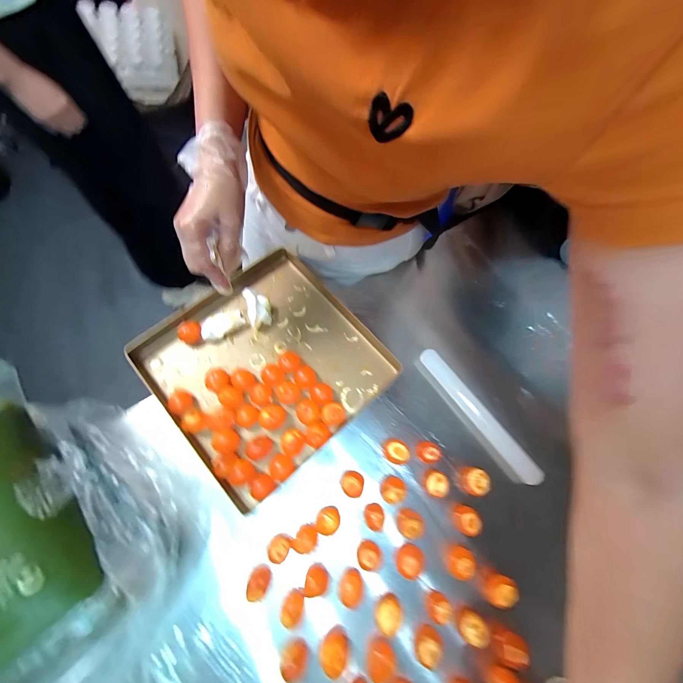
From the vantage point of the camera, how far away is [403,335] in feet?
3.428

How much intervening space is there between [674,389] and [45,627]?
1.530ft

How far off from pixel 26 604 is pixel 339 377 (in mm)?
356

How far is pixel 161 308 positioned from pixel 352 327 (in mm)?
1630

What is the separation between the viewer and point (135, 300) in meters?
1.629

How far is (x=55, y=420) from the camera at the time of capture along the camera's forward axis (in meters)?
0.342

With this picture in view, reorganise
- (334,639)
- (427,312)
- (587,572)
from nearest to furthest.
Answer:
(587,572), (334,639), (427,312)

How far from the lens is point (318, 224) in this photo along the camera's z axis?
393 millimetres

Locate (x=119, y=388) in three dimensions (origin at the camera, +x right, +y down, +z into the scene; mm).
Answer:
(-1050, 223, 1411)

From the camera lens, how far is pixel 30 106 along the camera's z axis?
0.632 metres

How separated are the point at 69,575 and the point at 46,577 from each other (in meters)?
0.015

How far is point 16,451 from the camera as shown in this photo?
28.5 centimetres

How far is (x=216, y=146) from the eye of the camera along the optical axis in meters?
0.302

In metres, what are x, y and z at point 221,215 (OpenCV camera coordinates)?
(-0.123, -0.130, 0.306)

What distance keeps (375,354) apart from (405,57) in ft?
1.134

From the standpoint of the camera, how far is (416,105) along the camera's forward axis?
0.522 ft

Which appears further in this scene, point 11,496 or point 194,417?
point 194,417

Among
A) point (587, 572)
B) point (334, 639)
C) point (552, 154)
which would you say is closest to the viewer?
point (552, 154)

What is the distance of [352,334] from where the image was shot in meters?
0.467

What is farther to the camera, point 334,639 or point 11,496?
point 334,639

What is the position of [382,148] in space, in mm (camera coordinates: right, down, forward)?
(27, -126, 194)

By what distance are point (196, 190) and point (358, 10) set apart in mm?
215

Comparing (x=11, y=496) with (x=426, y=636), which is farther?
(x=426, y=636)
